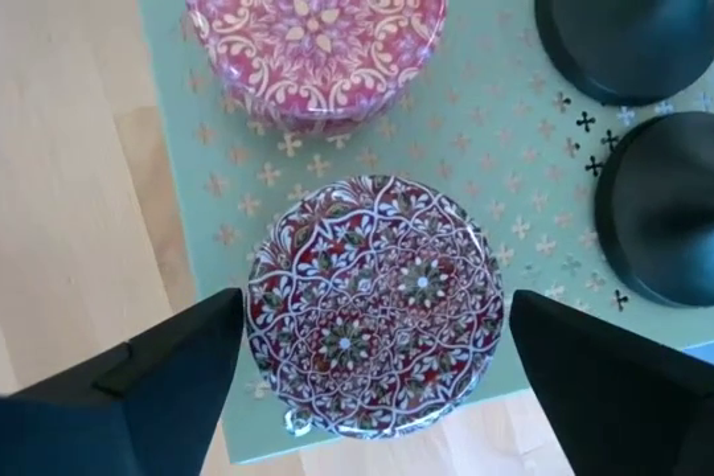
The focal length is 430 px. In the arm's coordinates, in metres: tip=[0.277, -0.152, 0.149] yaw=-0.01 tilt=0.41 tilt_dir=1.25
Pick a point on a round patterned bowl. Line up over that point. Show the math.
Round patterned bowl: pixel (374, 296)
Spot straight below the gripper: (383, 307)
Error right in the image ≈ -0.005 m
Error up in the image ≈ 0.004 m
Image right, in the arm's axes = (cos(yaw), sin(yaw)) = (cos(-0.01), sin(-0.01)) = (1.000, -0.010)
Image up, in the arm's axes = (-sin(yaw), cos(yaw)) = (0.010, 1.000)
Move = error right × image right + error up × image up = -0.005 × (1.000, -0.010) + 0.004 × (0.010, 1.000) = (-0.005, 0.004) m
New position = tip + move = (0.277, -0.152) + (-0.005, 0.004) = (0.272, -0.148) m
Distance to move = √((-0.005)² + 0.004²) = 0.006 m
Lined up to begin with (within 0.02 m)? 0.006 < 0.02, so yes
